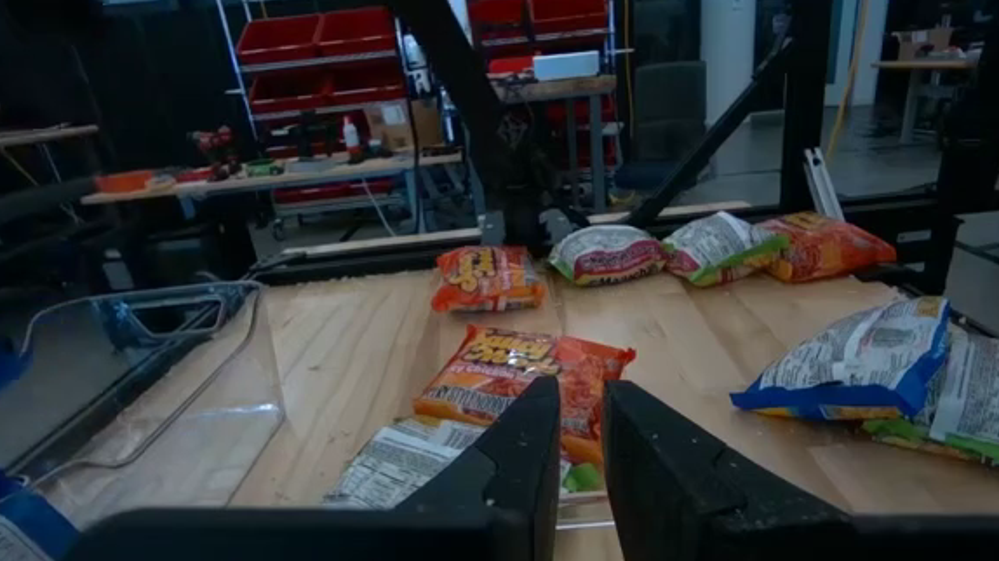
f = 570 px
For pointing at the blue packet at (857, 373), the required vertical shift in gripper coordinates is down.
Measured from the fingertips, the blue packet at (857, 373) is 0.300 m away.
